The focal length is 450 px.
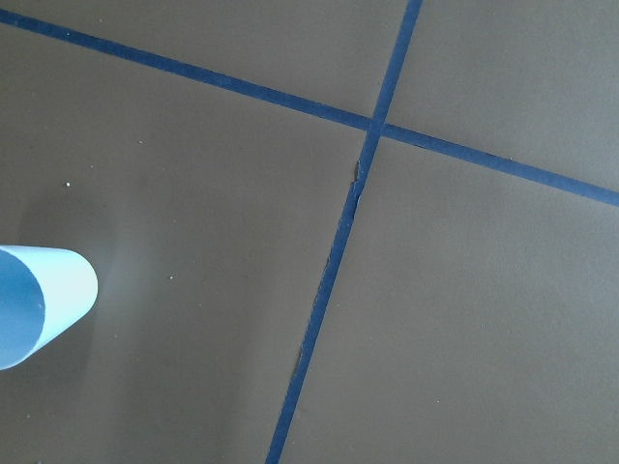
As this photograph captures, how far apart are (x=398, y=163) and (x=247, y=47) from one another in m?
0.143

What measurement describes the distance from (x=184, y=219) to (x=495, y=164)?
0.238m

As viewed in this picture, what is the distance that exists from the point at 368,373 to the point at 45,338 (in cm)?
22.3

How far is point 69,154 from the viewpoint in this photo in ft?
1.119

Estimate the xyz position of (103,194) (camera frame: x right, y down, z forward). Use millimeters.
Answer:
(-158, -27, 342)

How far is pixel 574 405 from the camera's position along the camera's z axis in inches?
13.39

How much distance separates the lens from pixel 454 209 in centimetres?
33.6

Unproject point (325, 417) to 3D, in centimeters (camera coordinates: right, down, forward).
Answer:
(1.1, 14.4, 34.5)

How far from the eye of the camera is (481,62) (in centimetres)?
33.1

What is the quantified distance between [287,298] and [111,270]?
0.137 meters

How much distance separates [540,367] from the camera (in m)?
0.339

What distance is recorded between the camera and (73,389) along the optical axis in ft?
1.145

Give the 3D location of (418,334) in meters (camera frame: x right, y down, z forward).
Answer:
(0.082, 0.080, 0.340)

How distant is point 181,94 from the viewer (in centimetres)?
33.7

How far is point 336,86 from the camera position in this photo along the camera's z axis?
13.15 inches

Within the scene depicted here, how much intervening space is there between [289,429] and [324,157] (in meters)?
0.212

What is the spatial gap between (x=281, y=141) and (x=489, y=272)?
185 millimetres

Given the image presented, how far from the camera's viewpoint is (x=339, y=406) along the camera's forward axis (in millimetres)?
344
